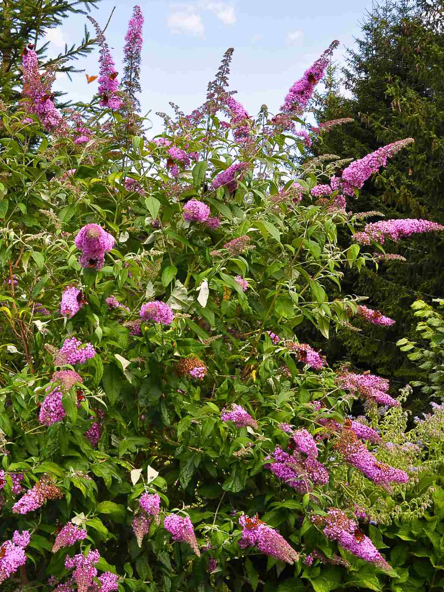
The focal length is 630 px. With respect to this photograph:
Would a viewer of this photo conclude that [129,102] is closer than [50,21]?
Yes

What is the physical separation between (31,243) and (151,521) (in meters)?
1.62

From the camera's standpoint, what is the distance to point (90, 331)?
2.74 metres

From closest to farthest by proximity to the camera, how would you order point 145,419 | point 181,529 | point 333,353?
1. point 181,529
2. point 145,419
3. point 333,353

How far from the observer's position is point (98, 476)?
2792 mm

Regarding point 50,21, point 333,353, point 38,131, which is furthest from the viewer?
point 333,353

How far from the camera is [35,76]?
3.21 metres

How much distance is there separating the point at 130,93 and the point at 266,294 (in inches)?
57.6

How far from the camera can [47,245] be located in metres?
2.99

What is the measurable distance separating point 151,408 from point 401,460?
171 cm

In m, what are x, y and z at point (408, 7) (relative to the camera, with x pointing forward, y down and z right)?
(14.66, -6.66, 4.31)

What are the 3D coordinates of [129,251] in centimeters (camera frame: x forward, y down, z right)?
(332, -23, -49)

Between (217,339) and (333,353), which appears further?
(333,353)

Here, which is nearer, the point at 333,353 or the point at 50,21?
the point at 50,21

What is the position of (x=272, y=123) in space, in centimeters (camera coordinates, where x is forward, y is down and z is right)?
(339, -92, 27)

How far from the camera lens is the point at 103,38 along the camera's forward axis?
341 centimetres

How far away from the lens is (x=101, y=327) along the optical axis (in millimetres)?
2656

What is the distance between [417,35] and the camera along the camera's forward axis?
1153cm

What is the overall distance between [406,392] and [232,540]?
6.17ft

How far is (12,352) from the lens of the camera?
3297 millimetres

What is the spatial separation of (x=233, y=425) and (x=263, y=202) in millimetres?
1096

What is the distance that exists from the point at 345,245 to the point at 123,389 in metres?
10.4

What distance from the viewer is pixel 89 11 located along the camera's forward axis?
9706 millimetres
